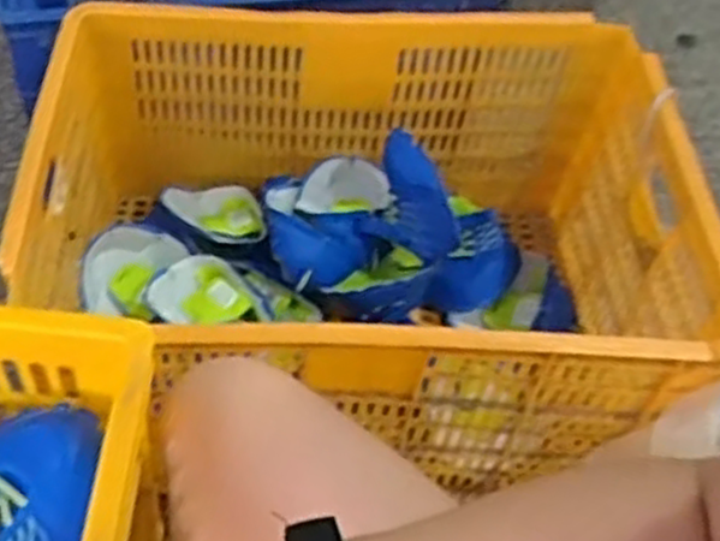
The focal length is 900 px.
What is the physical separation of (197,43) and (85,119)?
0.184 metres

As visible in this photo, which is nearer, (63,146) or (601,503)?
(601,503)

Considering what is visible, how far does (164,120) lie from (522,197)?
47.7 centimetres

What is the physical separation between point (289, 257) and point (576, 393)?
0.331 metres

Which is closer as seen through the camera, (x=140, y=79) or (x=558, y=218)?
(x=140, y=79)

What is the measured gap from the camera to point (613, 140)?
3.252 feet

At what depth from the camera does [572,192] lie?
1113 millimetres

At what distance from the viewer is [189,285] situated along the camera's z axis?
39.32 inches

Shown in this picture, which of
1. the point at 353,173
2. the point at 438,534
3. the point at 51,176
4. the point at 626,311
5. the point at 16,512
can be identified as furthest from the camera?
the point at 353,173

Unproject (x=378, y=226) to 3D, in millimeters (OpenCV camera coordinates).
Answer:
(18, -49, 1005)

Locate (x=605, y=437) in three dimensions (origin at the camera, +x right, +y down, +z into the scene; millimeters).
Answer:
(213, 145, 849)

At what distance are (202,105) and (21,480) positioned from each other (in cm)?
56.1

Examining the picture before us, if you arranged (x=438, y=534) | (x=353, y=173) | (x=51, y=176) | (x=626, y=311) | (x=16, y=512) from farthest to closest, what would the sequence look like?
(x=353, y=173), (x=626, y=311), (x=51, y=176), (x=16, y=512), (x=438, y=534)

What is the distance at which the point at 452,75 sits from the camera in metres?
1.007

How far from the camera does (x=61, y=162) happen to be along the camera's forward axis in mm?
871

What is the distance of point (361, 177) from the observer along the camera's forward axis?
1084 millimetres

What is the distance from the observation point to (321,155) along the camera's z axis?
43.14 inches

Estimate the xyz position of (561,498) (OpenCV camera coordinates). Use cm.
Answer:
(8.1, 9.2, 39.2)

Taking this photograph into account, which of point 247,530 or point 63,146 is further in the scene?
point 63,146

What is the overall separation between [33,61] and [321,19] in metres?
0.331

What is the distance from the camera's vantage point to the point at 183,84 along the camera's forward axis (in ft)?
3.259

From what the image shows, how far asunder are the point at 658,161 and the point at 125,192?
2.036ft

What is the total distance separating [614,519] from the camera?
382 millimetres
